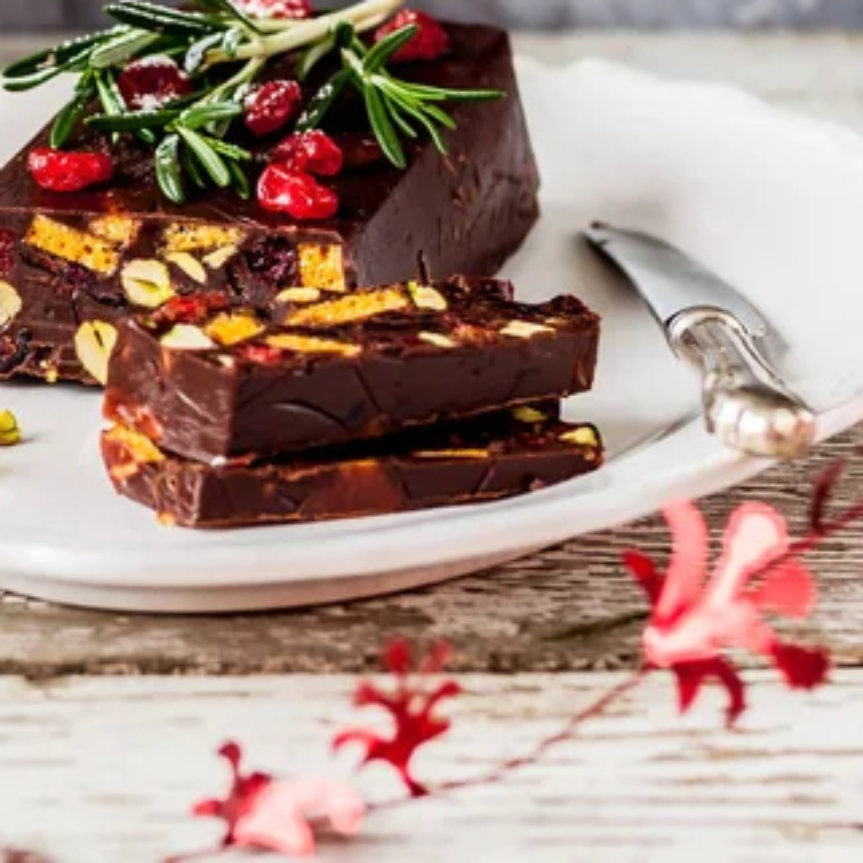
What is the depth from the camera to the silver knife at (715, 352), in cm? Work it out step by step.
Edges: (646, 233), (790, 457)
Physical size parallel to the image plane ≈ 5.6 cm
Apparent size = √((790 − 646)² + (457 − 233)²) = 266 px
Focal length ≈ 4510 px
Distance from the camera = focal length × physical size / apparent size = 4510 × 5.6 / 266 = 94.9 cm
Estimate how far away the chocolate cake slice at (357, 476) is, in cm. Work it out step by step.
Edges: (107, 476), (604, 457)
Physical size parallel to the image plane ≈ 9.8 cm
Apparent size = √((604 − 107)² + (476 − 457)²) = 497 px
Distance from the camera = focal length × physical size / apparent size = 4510 × 9.8 / 497 = 88.9 cm
